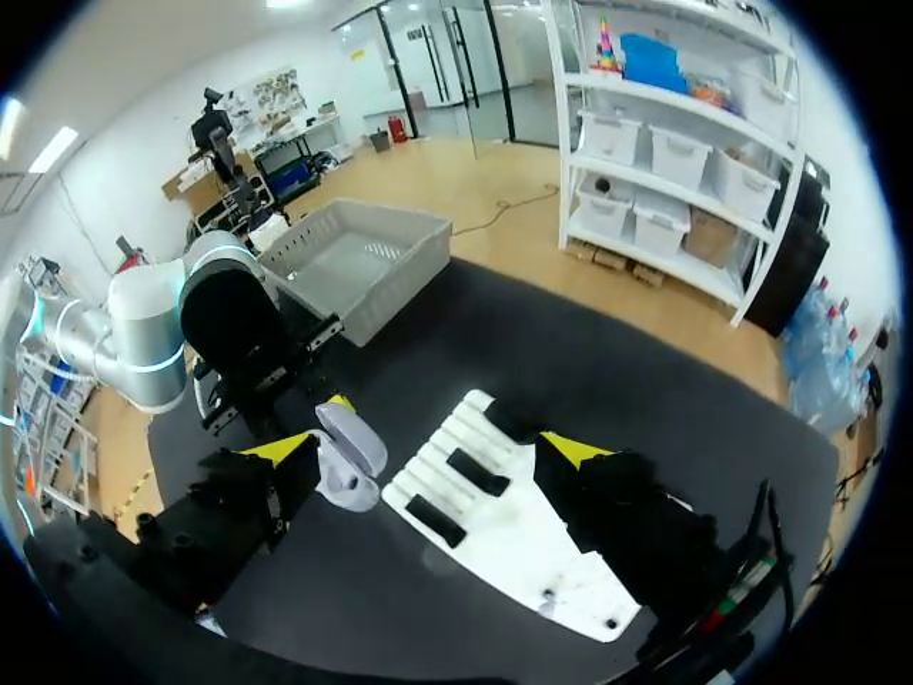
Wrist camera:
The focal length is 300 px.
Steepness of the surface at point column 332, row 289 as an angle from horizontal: 3 deg
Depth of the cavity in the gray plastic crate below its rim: 79 millimeters
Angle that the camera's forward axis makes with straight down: 39 deg
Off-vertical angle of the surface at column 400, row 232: 10 deg
